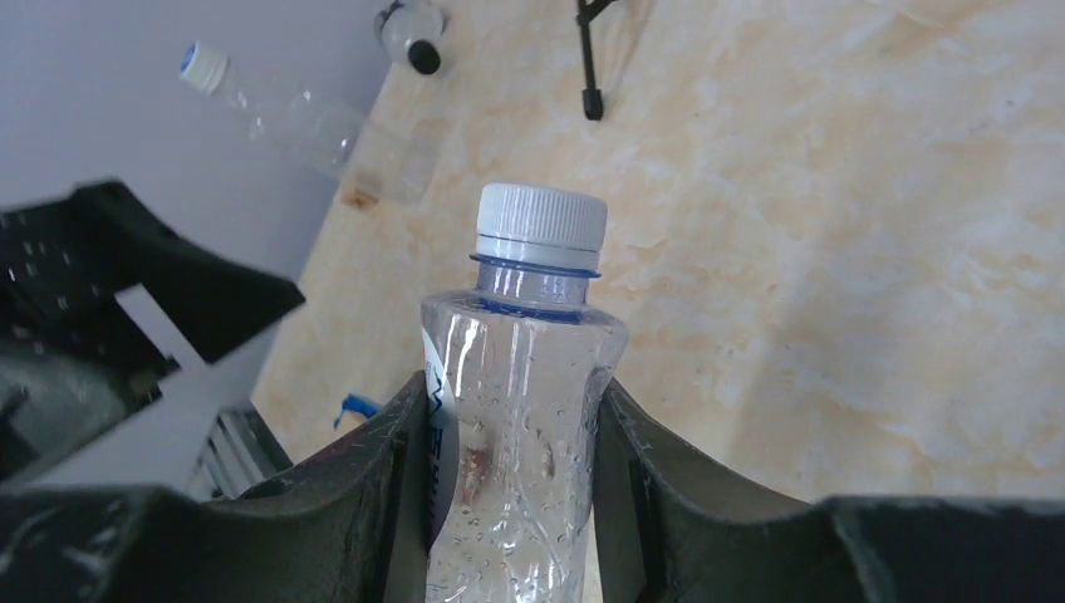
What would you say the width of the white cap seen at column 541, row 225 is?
1.7 cm

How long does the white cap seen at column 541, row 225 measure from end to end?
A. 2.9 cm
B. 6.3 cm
A.

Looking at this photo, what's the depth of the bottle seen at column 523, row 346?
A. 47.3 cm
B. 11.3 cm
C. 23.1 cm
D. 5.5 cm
B.

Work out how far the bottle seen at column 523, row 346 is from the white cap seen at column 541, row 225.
2.7 cm

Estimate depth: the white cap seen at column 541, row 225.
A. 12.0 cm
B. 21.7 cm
A.

